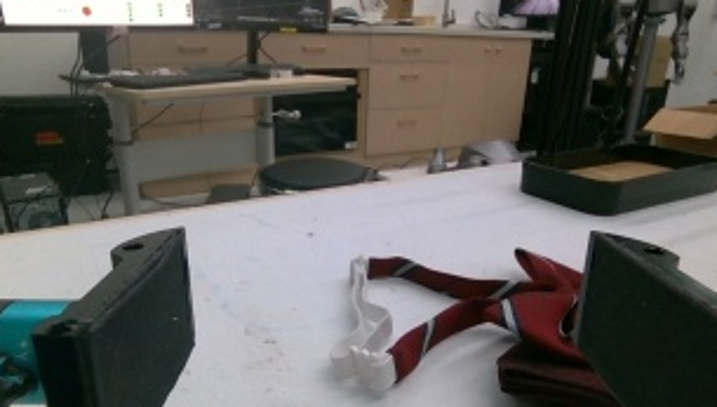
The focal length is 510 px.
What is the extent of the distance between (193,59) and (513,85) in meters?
2.027

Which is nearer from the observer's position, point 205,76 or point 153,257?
point 153,257

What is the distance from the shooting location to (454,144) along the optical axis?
3296 mm

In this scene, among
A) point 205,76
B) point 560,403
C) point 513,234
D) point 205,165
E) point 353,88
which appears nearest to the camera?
point 560,403

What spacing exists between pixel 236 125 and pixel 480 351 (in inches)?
76.71

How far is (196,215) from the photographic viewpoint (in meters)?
0.405

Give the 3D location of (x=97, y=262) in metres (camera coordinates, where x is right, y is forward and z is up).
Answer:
(-0.167, 0.315, -0.037)

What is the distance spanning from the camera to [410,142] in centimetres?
314.0

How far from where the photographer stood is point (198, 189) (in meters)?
2.482

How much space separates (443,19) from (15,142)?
2.568 meters

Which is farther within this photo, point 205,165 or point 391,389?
point 205,165

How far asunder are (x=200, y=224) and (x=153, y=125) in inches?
79.79

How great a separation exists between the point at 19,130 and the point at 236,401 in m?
2.530

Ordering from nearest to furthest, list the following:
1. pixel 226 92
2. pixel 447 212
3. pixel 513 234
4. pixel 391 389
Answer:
pixel 391 389 < pixel 513 234 < pixel 447 212 < pixel 226 92

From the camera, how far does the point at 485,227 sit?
1.319 ft

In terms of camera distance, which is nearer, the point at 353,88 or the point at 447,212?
the point at 447,212

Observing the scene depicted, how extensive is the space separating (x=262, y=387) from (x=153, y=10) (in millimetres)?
1674

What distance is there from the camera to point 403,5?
3168mm

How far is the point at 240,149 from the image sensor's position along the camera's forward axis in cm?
209.6

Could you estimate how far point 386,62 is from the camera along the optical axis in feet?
9.564

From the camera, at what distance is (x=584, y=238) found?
0.383m

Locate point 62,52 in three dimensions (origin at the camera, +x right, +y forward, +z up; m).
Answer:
(-1.460, 2.477, 0.741)

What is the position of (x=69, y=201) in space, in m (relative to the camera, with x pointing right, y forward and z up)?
(-1.365, 2.339, 0.012)
